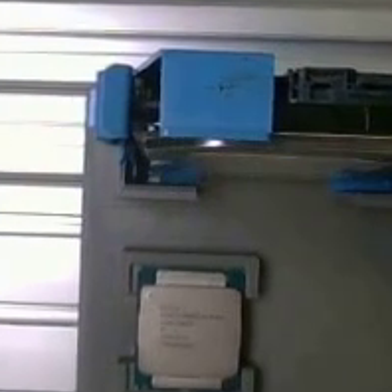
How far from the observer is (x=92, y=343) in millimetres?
333

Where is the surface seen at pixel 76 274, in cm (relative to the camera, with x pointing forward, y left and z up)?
(33.9, 5.3, -3.4)

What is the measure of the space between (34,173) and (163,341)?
9.2 centimetres

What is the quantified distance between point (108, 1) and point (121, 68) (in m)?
0.175

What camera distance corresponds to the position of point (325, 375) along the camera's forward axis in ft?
1.108

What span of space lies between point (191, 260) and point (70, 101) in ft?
0.284

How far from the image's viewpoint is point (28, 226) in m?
0.339

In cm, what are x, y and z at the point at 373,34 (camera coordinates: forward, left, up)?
(34.1, -7.5, 6.9)

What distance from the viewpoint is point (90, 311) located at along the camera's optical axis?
1.092 feet

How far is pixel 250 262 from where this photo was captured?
325 mm

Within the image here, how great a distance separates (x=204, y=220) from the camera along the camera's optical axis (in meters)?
0.333

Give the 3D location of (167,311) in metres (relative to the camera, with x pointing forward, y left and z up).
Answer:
(0.320, 0.012, -0.048)

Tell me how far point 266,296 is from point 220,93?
0.562 ft

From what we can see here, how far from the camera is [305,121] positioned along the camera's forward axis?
185mm

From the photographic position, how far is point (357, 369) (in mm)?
338

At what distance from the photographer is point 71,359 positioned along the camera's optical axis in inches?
13.41
